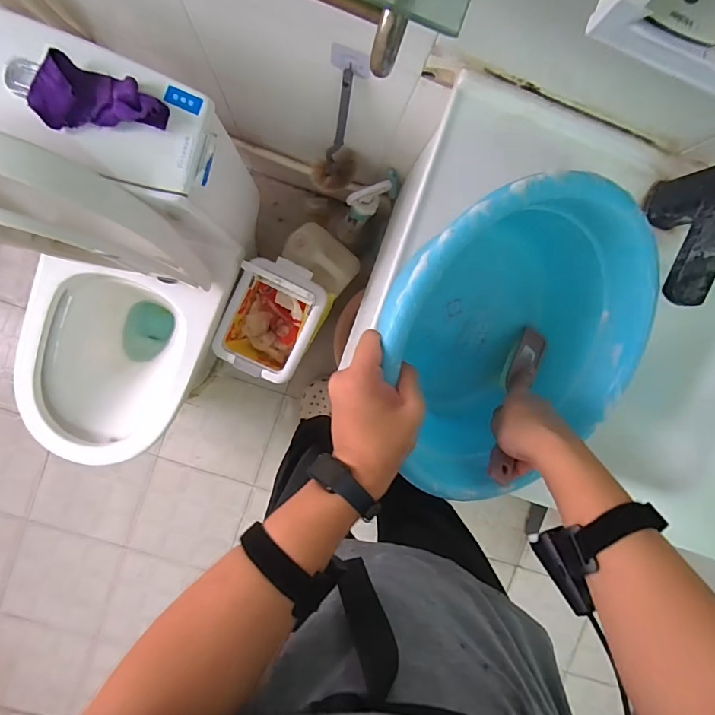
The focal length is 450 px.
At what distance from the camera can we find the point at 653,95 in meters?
0.493

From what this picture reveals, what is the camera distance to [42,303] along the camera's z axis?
943 millimetres

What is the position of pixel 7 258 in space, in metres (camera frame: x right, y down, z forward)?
(-1.034, -0.294, 1.329)

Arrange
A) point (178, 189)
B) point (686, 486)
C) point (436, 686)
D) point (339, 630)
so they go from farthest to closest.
point (686, 486)
point (178, 189)
point (339, 630)
point (436, 686)

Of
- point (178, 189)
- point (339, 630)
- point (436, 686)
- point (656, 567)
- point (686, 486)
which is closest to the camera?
point (656, 567)

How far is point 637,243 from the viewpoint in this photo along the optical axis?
17.43 inches

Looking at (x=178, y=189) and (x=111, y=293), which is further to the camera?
(x=111, y=293)

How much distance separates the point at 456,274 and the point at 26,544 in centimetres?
155.4

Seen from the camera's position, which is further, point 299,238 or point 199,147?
point 299,238

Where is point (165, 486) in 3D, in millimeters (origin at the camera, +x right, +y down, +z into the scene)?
(-600, 403, 1404)

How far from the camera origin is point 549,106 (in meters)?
0.542

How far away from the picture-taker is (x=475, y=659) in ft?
1.267

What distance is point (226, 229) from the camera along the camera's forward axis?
838 millimetres

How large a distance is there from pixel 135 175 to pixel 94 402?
740mm

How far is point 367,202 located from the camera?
962 millimetres

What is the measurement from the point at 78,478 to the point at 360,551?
3.920 ft

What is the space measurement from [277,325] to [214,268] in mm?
311

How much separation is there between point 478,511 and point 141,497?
1.096m

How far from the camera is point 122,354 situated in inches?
44.84

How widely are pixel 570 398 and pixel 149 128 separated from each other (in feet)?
2.059

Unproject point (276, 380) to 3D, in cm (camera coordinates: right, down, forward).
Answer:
(-18.9, 5.4, 104.6)

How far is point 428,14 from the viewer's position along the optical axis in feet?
0.921

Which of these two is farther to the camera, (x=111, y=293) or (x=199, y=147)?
(x=111, y=293)
